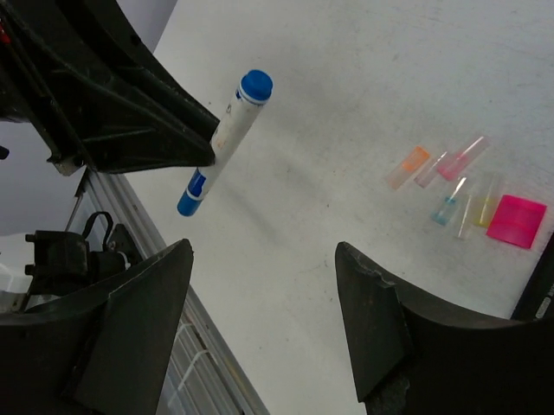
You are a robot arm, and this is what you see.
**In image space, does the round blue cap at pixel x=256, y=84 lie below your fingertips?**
no

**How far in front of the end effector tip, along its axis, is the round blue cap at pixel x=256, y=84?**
0.06 m

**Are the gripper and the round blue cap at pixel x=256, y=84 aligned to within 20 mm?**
no

